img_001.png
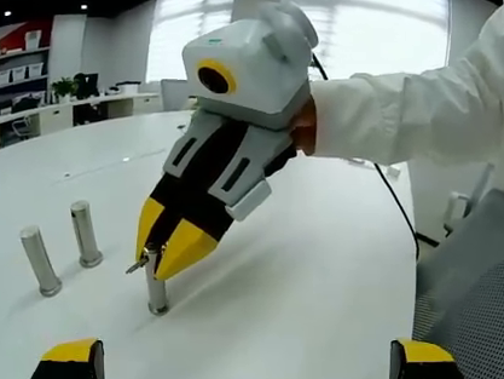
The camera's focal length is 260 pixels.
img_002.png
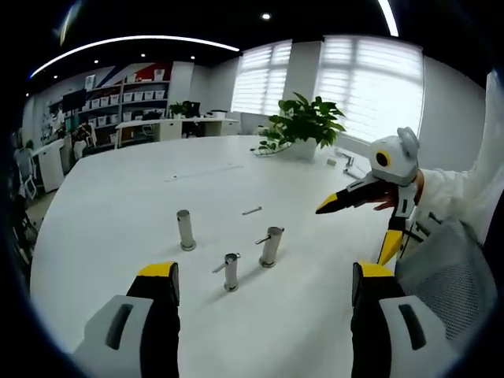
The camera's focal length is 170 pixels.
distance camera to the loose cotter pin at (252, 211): 14in
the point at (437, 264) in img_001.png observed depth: 11in
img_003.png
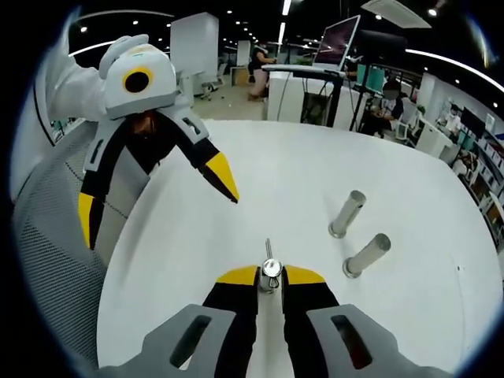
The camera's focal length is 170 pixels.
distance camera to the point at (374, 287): 5in
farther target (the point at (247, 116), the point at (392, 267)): The point at (247, 116)
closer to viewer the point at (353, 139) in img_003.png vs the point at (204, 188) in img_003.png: The point at (204, 188) in img_003.png
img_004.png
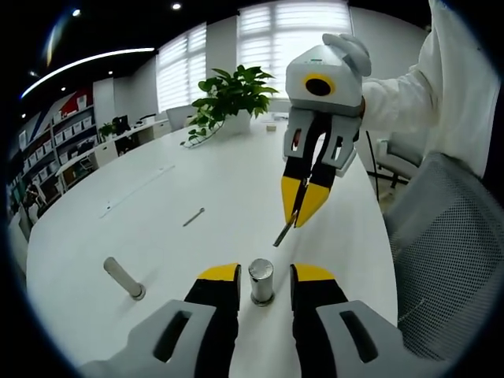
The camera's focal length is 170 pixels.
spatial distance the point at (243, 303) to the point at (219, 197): 8in
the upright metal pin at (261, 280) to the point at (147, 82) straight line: 197in
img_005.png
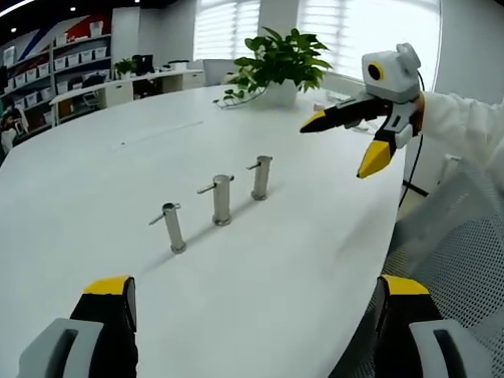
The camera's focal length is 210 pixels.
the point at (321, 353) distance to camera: 6in
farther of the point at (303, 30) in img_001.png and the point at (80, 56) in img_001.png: The point at (80, 56) in img_001.png
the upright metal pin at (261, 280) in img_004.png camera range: 5in
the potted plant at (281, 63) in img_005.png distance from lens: 29in
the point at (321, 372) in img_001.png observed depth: 6in
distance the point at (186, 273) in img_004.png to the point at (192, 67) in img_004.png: 140in
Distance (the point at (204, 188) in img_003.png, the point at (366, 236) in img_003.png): 10in
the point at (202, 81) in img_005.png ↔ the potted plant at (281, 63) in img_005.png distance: 106in
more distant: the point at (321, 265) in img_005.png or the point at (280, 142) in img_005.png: The point at (280, 142) in img_005.png
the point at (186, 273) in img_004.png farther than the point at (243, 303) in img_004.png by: 1in
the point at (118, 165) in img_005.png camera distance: 15in
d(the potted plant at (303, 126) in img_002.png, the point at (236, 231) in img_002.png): 27in
